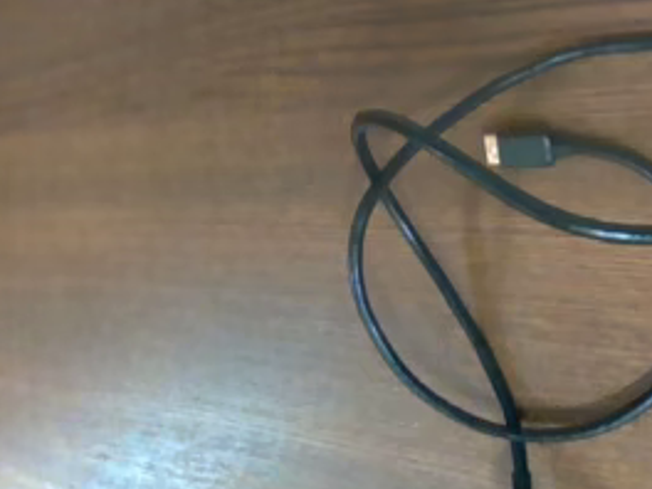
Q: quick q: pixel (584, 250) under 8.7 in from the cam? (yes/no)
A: No
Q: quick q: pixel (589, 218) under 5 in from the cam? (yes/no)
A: No
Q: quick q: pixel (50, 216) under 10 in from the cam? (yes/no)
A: No
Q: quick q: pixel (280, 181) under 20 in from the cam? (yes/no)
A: Yes
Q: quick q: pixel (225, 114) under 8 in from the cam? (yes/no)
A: No
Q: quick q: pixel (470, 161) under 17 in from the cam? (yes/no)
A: Yes
